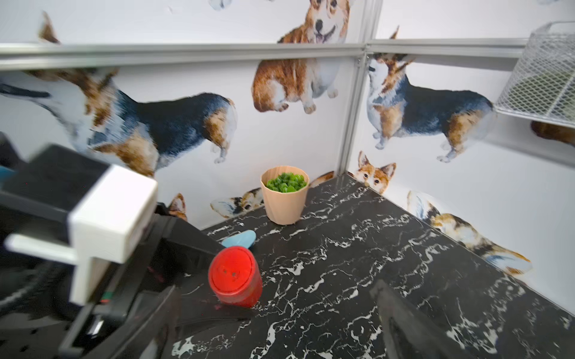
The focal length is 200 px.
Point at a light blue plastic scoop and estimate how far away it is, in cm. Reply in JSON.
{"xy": [242, 240], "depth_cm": 51.4}
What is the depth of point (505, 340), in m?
0.36
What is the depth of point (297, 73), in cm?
56.4
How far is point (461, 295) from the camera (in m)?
0.42
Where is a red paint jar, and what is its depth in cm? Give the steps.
Position in the image: (234, 275)
Endpoints: (209, 285), (259, 272)
Apparent span = sqrt((259 - 209)^2 + (285 - 272)^2) = 52 px
True span: about 3.3 cm
Depth = focal length * true span / apparent span = 200 * 3.3 / 52 = 12.7 cm
